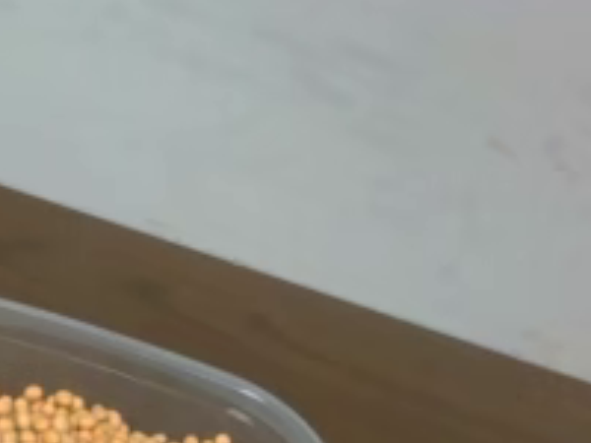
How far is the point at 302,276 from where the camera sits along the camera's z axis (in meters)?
0.679

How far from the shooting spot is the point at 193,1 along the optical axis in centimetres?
59.1

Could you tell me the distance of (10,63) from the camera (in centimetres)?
57.9

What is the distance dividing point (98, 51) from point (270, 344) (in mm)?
205

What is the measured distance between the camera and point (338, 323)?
2.095 ft

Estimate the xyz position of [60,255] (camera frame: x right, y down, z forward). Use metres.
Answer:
(-0.134, 0.018, 0.544)

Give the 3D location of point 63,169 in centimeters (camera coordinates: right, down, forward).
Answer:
(-14.9, -3.5, 61.3)

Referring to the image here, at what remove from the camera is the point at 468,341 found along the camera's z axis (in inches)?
28.16

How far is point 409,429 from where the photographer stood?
549 millimetres

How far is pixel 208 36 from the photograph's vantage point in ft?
1.972

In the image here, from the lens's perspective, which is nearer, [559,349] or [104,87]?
[104,87]

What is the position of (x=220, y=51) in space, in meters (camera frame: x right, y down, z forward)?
(-0.048, -0.103, 0.606)

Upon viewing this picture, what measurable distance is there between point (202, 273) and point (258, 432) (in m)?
0.268

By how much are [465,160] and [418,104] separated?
5.2 cm

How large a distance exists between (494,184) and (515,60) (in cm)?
8.0

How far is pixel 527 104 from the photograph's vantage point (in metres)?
0.665

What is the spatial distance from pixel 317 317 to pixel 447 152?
0.442 ft

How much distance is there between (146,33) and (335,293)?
22.2 cm

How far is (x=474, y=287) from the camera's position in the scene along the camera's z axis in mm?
710
